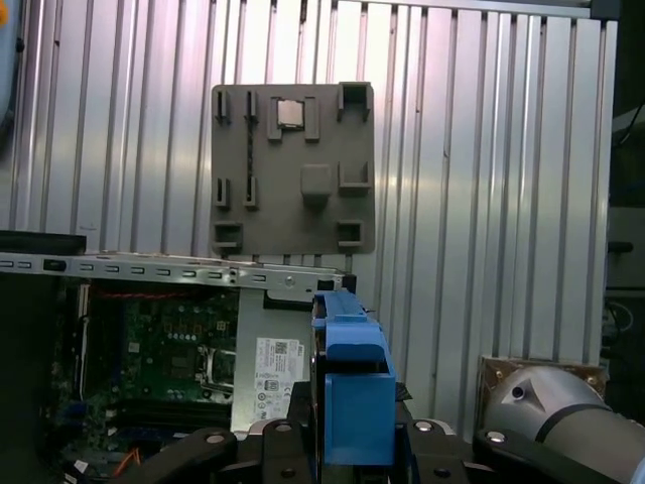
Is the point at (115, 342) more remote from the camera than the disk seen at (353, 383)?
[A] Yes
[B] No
A
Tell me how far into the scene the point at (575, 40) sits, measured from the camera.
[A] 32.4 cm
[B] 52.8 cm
B
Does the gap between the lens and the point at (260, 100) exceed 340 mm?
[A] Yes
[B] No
A
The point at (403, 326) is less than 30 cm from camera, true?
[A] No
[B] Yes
A
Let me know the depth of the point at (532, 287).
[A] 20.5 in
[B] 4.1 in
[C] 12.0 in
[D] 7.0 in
A
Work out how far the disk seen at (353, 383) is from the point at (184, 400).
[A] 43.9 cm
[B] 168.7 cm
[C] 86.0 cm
A
